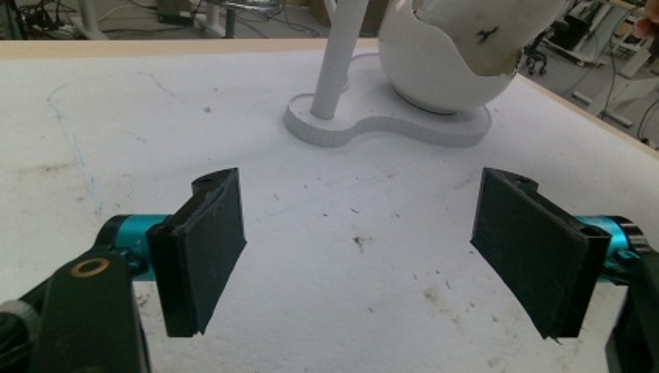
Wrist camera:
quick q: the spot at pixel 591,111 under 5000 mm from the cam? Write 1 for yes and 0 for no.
1

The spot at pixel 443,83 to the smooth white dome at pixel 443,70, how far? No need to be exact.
around 12 mm

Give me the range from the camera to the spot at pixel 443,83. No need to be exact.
around 293 mm

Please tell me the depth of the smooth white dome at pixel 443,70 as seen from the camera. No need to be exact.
around 284 mm

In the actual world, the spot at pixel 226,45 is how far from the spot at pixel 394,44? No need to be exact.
around 180 mm

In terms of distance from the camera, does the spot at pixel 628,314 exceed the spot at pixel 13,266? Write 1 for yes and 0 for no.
0

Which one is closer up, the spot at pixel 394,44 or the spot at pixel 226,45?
the spot at pixel 394,44

